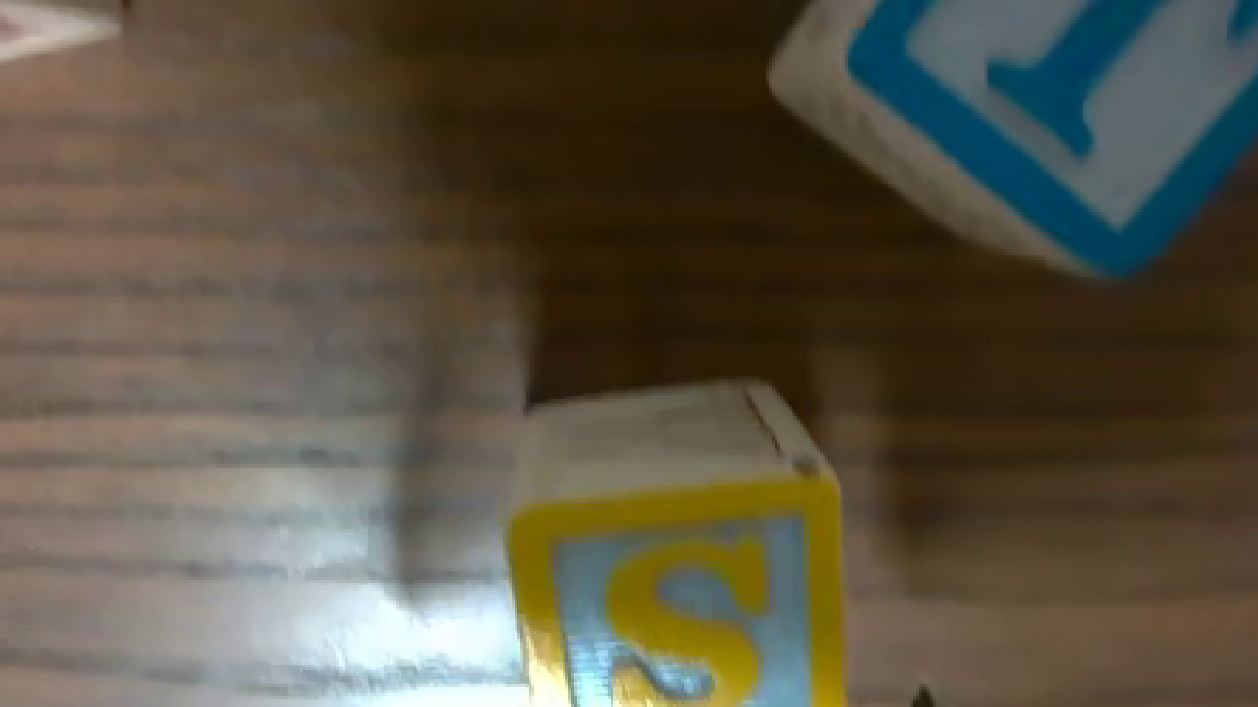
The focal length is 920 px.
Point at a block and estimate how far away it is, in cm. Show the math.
Pixel: (671, 530)
Edge pixels: (515, 587), (840, 565)
Apparent size = sqrt((840 - 515)**2 + (587 - 565)**2) = 326 px
Physical size ~ 2.9 cm
Distance from the camera = focal length * physical size / apparent size = 920 * 2.9 / 326 = 8.2 cm
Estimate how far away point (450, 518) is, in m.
0.113
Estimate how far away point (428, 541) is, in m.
0.114
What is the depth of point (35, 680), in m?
0.122
